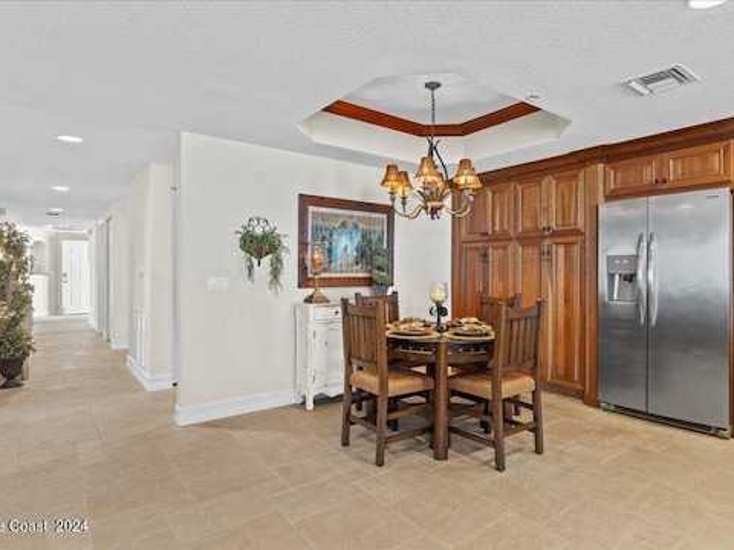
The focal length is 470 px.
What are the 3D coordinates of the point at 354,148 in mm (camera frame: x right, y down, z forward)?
(-110, -1158, 4371)

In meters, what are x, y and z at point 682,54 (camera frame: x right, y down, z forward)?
(1.63, -1.14, 2.34)

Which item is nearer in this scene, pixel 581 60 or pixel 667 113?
pixel 581 60

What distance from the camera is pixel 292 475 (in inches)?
113

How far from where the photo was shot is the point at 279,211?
14.5ft

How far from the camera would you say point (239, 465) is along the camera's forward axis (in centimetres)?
305

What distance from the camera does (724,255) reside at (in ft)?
10.8

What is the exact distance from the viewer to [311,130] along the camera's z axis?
411cm

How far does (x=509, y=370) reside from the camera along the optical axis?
298cm

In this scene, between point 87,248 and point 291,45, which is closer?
point 291,45

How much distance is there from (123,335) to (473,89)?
6350 millimetres

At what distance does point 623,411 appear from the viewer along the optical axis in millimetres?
3925

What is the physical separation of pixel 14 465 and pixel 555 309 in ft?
14.3

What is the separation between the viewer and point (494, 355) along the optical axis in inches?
114

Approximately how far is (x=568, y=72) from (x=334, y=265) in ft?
9.12

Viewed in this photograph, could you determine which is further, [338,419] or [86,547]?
[338,419]

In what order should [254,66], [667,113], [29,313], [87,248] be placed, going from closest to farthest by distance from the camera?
1. [254,66]
2. [667,113]
3. [29,313]
4. [87,248]

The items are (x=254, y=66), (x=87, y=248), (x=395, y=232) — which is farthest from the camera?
(x=87, y=248)

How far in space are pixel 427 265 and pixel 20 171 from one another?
4.79 m

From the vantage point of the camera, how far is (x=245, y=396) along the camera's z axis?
4.20 m

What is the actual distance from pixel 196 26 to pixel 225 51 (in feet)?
0.80

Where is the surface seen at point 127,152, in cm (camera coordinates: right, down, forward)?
(-225, -117, 468)

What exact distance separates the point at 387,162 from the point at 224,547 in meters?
3.59
